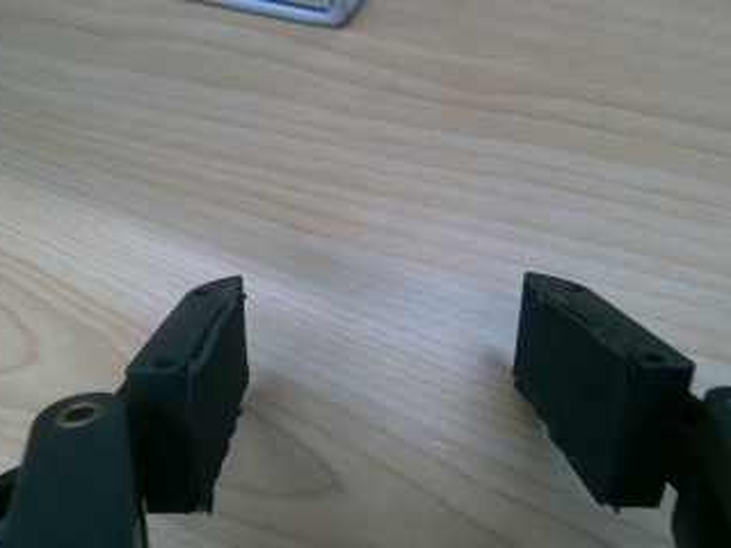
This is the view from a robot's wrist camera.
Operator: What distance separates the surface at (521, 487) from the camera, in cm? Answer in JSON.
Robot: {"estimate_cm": 10.1}
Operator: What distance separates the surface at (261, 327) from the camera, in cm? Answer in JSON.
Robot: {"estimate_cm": 11.8}
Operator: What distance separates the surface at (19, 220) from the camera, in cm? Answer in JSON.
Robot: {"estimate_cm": 13.3}
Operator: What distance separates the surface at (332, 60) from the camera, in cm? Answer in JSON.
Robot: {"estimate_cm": 16.8}
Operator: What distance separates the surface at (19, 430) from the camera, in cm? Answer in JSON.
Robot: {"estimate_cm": 10.5}
